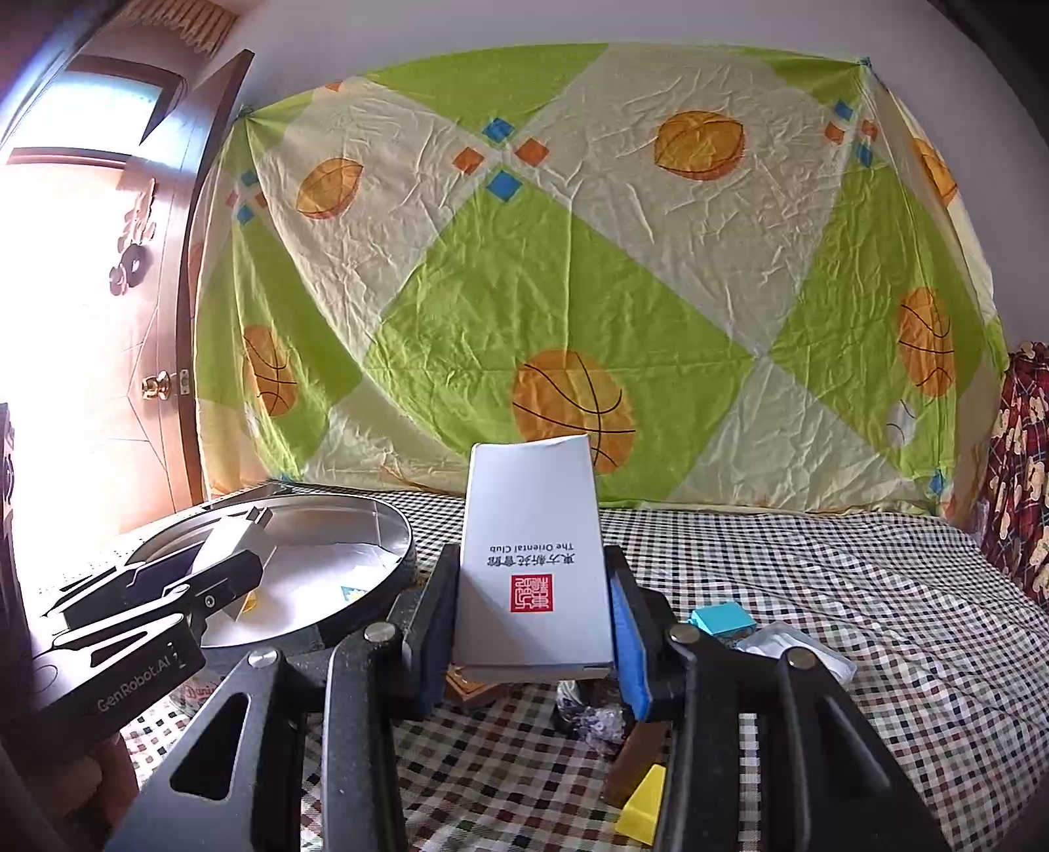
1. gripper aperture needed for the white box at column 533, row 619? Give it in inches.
1.5
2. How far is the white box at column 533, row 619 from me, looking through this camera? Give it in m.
0.095
